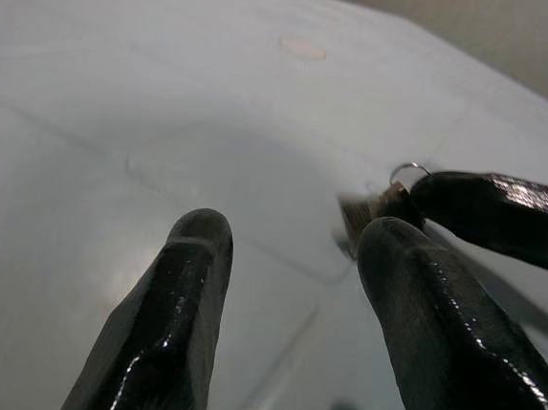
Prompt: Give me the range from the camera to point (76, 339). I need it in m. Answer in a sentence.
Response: From the viewpoint of this photo, point (76, 339) is 0.103 m away.

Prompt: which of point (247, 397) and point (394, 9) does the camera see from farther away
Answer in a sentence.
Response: Ranking point (247, 397) and point (394, 9) by depth, the farther comes out as point (394, 9).

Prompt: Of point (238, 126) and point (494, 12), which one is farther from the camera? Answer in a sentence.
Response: Comparing point (238, 126) and point (494, 12), the more distant object is point (494, 12).

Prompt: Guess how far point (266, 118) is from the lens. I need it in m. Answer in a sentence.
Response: As far as I can tell, point (266, 118) is 0.241 m from the camera.

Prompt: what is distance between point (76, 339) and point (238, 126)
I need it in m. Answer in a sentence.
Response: The distance from point (76, 339) to point (238, 126) is 0.148 m.

